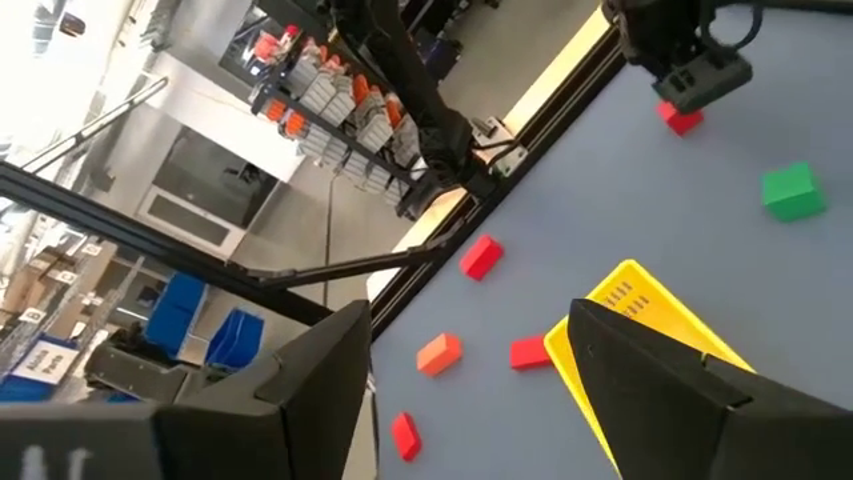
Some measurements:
Pushing it toward the image centre, which direction does the green block at x=792, y=195 go: left or right? Left.
Is the strip of image to the left of the yellow tray at x=629, y=292 wider than the strip to its right? Yes.
Suppose the picture is shown in a mirror. Does the yellow tray at x=629, y=292 then appear on the left? Yes.
